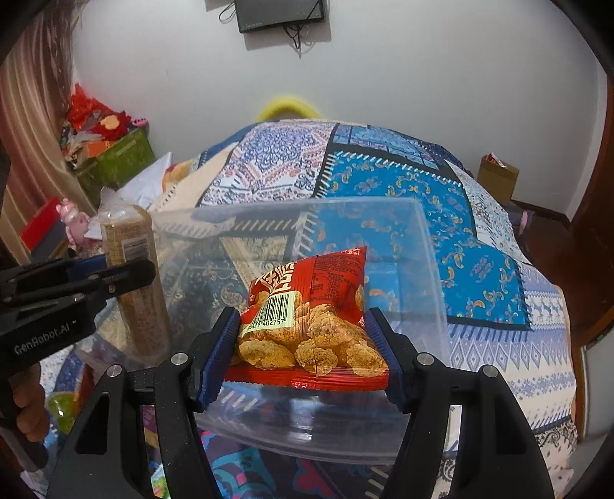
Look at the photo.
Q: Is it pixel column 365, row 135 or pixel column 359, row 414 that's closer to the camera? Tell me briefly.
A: Closer: pixel column 359, row 414
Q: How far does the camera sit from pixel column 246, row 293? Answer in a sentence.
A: That's 21.6 cm.
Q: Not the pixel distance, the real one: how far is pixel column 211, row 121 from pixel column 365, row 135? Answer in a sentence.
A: It's about 112.7 cm.
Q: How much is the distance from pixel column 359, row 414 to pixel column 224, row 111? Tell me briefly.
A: Around 139.4 cm.
